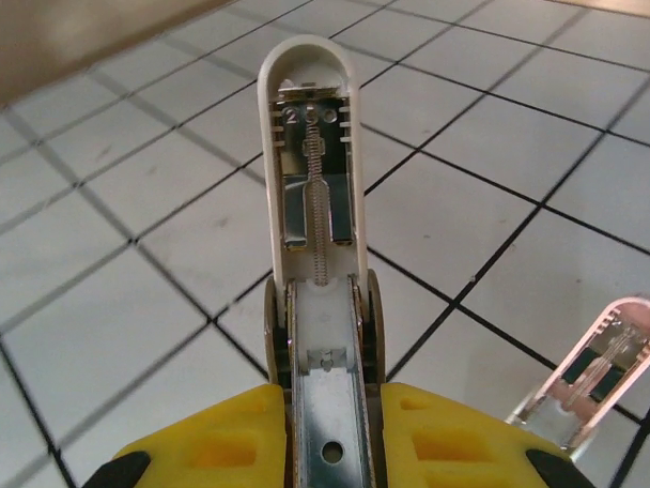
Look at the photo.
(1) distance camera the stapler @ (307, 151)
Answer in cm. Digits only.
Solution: 9
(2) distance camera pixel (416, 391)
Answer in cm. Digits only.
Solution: 8
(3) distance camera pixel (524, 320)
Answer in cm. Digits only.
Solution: 23
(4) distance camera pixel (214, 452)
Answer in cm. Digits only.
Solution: 7
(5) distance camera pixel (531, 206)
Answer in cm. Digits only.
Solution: 28
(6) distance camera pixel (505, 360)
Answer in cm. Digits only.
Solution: 21
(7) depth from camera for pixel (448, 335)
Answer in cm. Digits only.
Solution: 23
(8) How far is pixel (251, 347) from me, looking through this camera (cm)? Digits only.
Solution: 24
